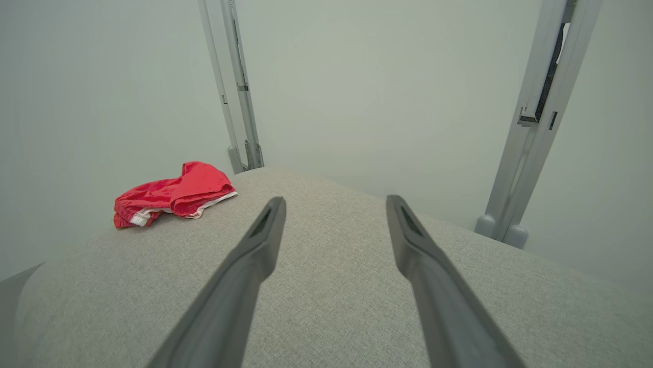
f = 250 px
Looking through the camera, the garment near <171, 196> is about 44.2 cm away.
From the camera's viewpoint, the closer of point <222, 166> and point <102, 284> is point <102, 284>.
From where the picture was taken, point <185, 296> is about 28.8 cm away.
